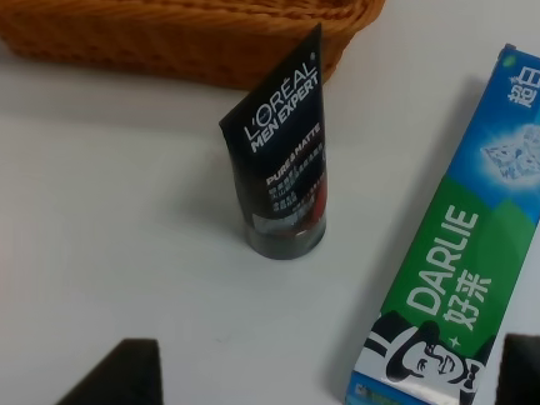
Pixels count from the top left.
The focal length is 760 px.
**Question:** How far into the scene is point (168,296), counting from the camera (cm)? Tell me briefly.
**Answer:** About 42.3 centimeters.

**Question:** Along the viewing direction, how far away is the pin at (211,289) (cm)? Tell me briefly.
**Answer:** There isn't a pin in this view.

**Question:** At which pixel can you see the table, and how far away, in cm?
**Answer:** (125,279), 43.0 centimeters

